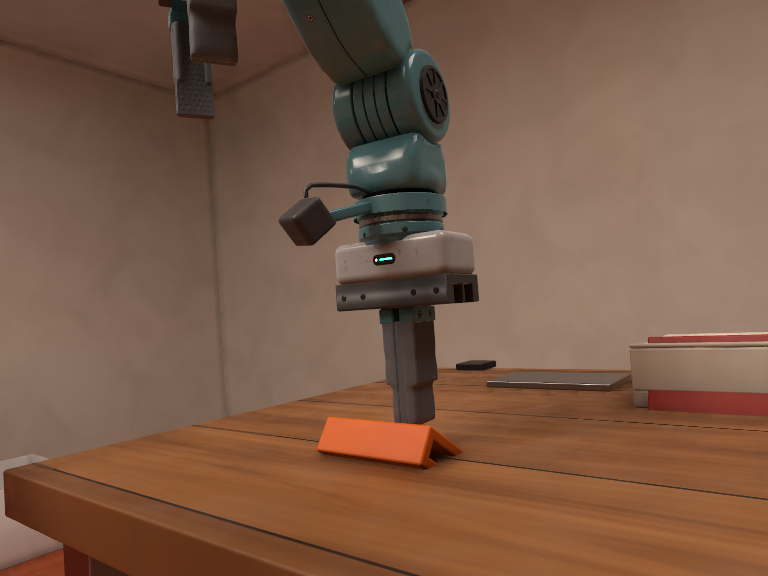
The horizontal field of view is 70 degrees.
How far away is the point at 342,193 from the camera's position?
3.624 m

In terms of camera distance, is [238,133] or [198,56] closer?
[198,56]

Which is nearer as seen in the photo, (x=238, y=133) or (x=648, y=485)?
(x=648, y=485)

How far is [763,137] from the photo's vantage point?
7.290 feet

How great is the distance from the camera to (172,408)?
160.21 inches

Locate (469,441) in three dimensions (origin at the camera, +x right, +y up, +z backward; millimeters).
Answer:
(62, -111, -401)

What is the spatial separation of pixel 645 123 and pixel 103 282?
11.150 feet

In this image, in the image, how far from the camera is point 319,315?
12.371 feet

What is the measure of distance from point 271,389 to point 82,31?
2615mm

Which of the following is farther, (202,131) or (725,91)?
(202,131)

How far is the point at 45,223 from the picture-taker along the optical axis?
3492mm

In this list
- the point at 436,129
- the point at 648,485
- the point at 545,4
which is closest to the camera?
the point at 648,485

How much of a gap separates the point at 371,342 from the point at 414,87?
3.158m

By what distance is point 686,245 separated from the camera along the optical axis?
2.397 meters

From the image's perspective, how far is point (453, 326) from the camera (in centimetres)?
312.2

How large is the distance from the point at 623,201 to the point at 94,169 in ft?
10.915

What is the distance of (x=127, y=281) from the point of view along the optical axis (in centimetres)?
387.8

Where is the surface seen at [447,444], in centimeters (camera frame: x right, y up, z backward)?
(4.1, -10.2, -35.9)

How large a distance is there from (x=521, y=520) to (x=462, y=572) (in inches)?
2.18

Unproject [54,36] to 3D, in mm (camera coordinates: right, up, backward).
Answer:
(-2015, 1538, -3382)

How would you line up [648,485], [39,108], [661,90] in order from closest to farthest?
[648,485] → [661,90] → [39,108]

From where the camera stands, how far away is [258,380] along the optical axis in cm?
417.7

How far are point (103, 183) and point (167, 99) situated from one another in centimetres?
88.9
